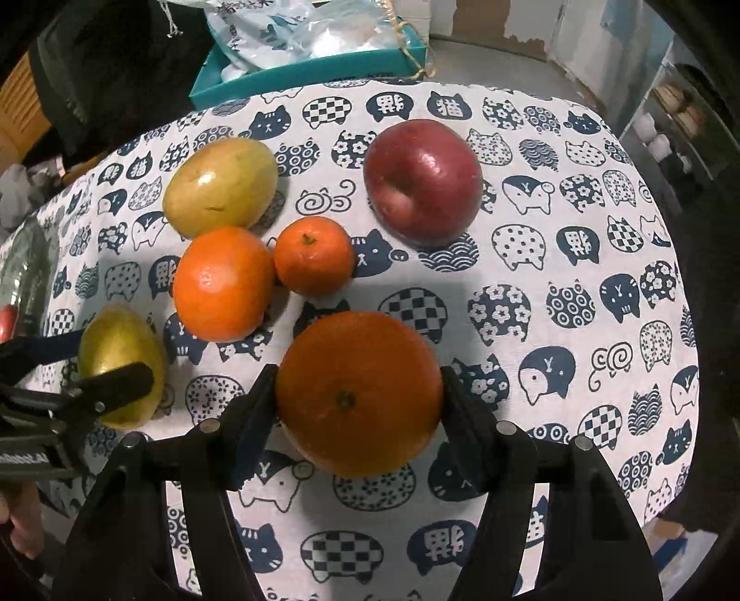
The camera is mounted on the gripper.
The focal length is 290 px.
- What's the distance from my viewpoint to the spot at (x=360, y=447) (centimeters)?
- 8.3 centimeters
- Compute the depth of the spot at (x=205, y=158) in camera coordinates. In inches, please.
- 5.2 inches
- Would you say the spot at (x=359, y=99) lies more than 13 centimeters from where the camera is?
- Yes
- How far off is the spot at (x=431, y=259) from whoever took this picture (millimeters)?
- 174 millimeters
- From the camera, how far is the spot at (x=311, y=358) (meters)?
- 0.093 meters
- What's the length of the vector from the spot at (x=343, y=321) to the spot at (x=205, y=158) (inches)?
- 4.9 inches
